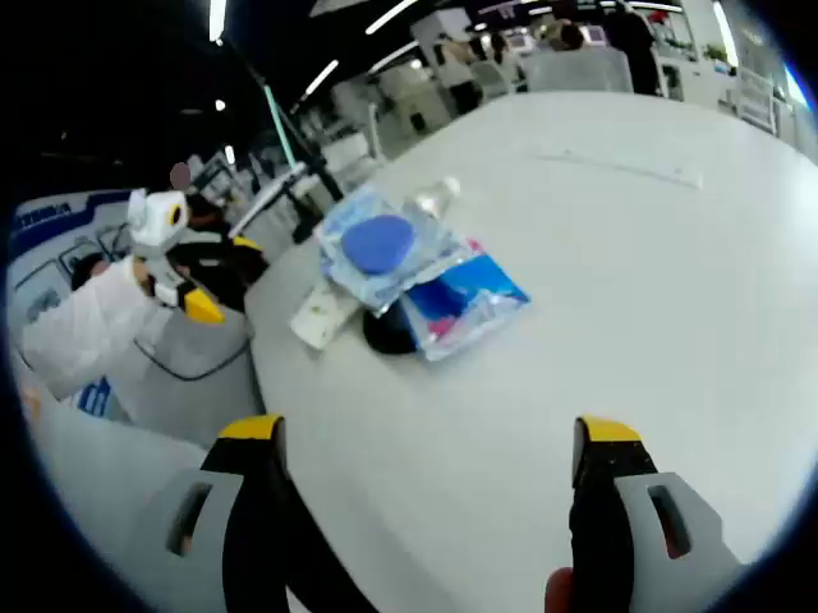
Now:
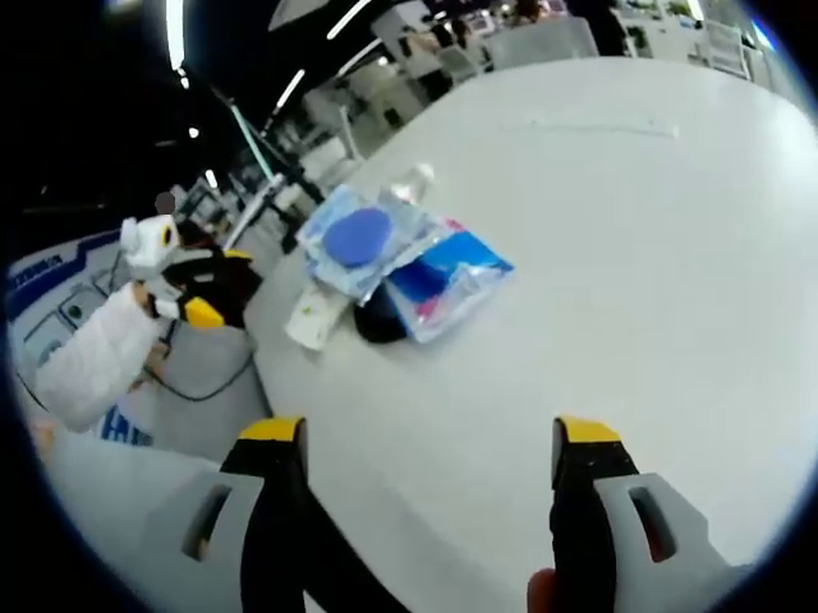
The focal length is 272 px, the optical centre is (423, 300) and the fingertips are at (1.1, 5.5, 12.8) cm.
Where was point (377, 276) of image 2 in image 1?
[397, 289]
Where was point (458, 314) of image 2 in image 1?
[472, 338]
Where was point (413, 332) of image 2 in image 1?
[423, 349]
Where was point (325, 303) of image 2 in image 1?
[335, 304]
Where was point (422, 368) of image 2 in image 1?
[428, 386]
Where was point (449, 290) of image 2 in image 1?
[467, 314]
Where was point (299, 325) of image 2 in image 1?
[306, 322]
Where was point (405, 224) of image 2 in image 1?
[429, 239]
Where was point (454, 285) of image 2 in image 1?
[473, 310]
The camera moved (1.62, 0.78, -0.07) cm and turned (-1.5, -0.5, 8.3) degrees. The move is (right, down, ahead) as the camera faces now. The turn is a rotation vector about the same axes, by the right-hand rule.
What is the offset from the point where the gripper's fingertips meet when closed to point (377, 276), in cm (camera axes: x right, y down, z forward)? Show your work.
Match in image 1: (397, 289)
Lens distortion: small
With the camera's turn undone = (397, 289) rotated by (1.5, 0.5, -8.3) degrees = (398, 286)
Shift in x = 398 - 377 = 21 px
Pixels from centre = 398 - 423 = -25 px
Depth = (focal length · move right - pixels from centre · move ahead) / shift = (272 · 1.62 - (-25) · (-0.07)) / 21 = (440.64 - 1.75) / 21 = 438.89 / 21 = 20.9 cm
Right of the camera = (x - centre x) · depth / focal length = (377 - 423) · 20.9 / 272 = -3.5 cm
Down from the camera = (y - centre y) · depth / focal length = (276 - 300) · 20.9 / 272 = -1.8 cm
From the fingertips = (right, down, depth) - fingertips = (-3.5, -1.8, 20.9) - (1.1, 5.5, 12.8) = (-4.6, -7.3, 8.1) cm
Between the fingers? no
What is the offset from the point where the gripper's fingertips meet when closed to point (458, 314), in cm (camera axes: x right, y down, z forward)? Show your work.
Match in image 1: (472, 338)
Lens distortion: small
With the camera's turn undone = (472, 338) rotated by (1.5, 0.5, -8.3) degrees = (479, 323)
Shift in x = 479 - 458 = 21 px
Pixels from centre = 479 - 423 = 56 px
Depth = (focal length · move right - pixels from centre · move ahead) / shift = (272 · 1.62 - 56 · (-0.07)) / 21 = (440.64 - (-3.92)) / 21 = 444.56 / 21 = 21.2 cm
Right of the camera = (x - centre x) · depth / focal length = (458 - 423) · 21.2 / 272 = 2.7 cm
Down from the camera = (y - centre y) · depth / focal length = (314 - 300) · 21.2 / 272 = 1.1 cm
From the fingertips = (right, down, depth) - fingertips = (2.7, 1.1, 21.2) - (1.1, 5.5, 12.8) = (1.6, -4.4, 8.4) cm
Between the fingers? no
